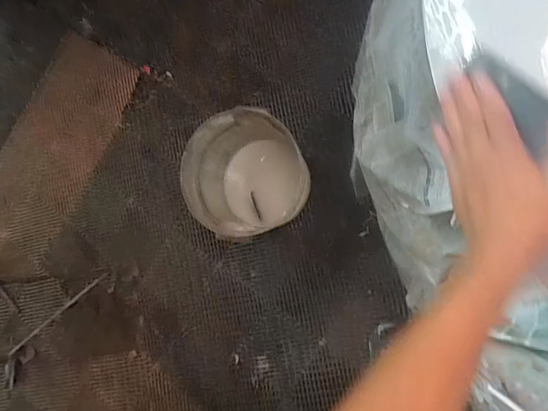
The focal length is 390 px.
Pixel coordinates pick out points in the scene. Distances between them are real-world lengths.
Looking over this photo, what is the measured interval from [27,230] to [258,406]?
1003mm

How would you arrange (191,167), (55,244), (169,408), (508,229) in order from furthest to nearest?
1. (55,244)
2. (169,408)
3. (191,167)
4. (508,229)

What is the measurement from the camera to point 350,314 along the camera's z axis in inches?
45.07

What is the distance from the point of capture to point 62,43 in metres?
1.298

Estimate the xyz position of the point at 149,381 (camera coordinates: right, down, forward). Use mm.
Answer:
(-410, 583, 1297)

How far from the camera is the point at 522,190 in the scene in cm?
31.8

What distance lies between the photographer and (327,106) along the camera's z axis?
3.733 feet

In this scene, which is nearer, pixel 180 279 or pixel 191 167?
pixel 191 167

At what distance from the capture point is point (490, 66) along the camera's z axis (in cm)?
35.4

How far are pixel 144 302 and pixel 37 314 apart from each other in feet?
1.125

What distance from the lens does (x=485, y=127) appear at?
1.156ft

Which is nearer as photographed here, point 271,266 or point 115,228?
point 271,266

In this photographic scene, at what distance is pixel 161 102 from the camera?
1268mm

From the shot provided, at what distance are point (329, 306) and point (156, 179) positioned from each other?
692mm

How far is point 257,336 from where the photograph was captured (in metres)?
1.215

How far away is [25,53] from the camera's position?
1.301 m

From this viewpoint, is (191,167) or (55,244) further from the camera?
(55,244)

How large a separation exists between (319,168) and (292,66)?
316 mm

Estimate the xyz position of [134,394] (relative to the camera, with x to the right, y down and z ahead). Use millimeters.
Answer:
(-464, 629, 1305)

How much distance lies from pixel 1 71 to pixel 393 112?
4.374 ft

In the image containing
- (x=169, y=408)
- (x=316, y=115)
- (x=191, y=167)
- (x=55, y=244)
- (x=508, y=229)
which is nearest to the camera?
(x=508, y=229)

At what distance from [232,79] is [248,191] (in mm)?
358

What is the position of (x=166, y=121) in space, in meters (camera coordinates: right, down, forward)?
(-0.347, -0.271, 1.265)
